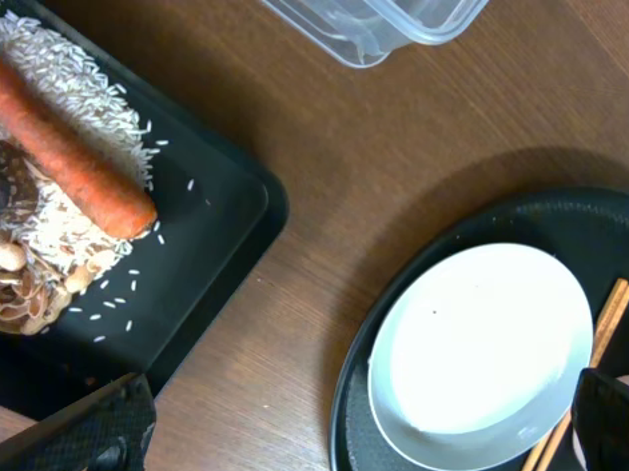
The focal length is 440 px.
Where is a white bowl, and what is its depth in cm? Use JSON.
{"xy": [482, 347], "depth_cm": 34.3}
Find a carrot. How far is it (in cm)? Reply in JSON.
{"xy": [112, 200], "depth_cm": 22.7}
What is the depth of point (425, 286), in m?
0.32
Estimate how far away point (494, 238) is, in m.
0.33
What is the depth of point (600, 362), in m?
0.38
